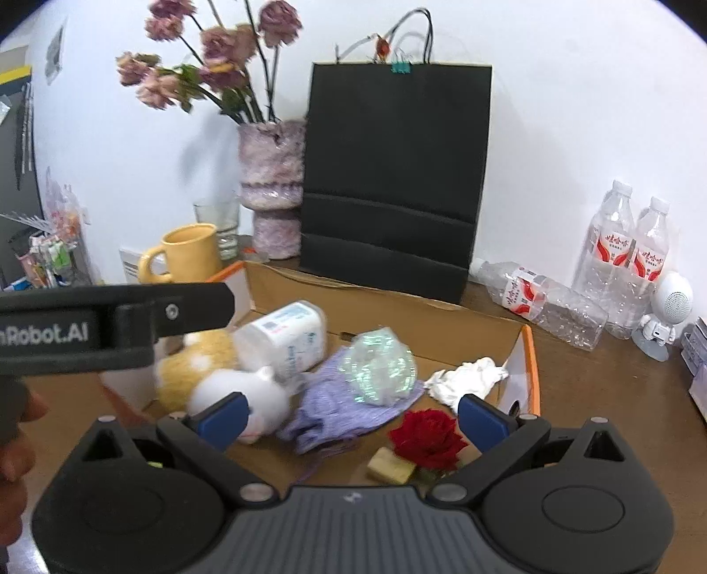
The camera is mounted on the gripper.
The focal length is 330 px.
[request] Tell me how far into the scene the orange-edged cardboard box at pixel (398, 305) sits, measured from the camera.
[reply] 32.9cm
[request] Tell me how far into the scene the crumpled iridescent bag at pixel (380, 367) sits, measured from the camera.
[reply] 26.3cm
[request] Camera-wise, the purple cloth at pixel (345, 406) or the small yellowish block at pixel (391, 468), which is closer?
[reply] The small yellowish block
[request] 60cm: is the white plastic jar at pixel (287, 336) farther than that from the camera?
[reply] No
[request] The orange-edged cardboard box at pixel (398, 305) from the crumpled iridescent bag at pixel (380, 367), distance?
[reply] 8.8cm
